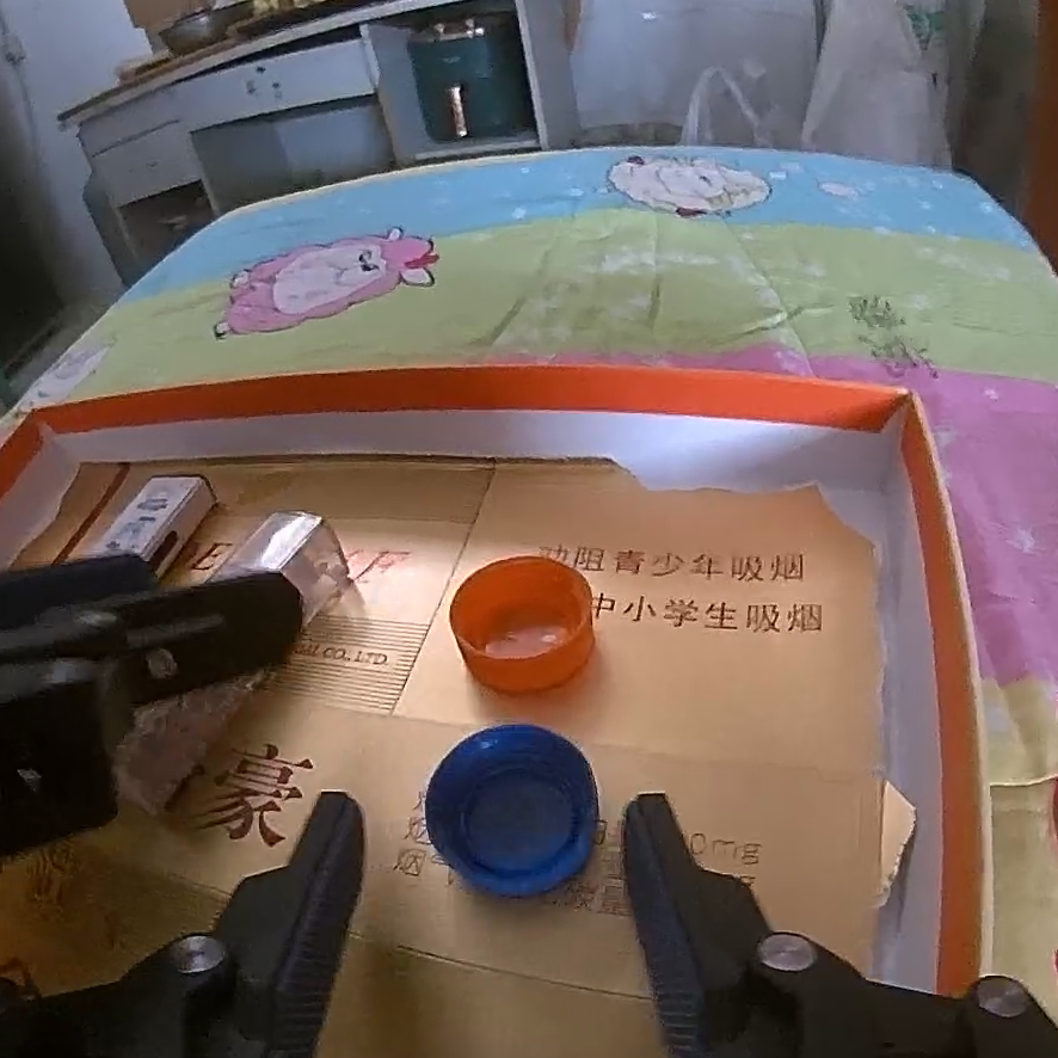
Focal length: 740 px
### Would you say the blue cap at (515, 797) is wider than 1.5 centimetres? Return a boolean.
true

### Would you say the orange cap at (522, 614) is wider than 5 centimetres? Return a boolean.
false

### Need the closer of the orange cap at (522, 614) and the blue cap at (515, 797) to the camera.
the blue cap

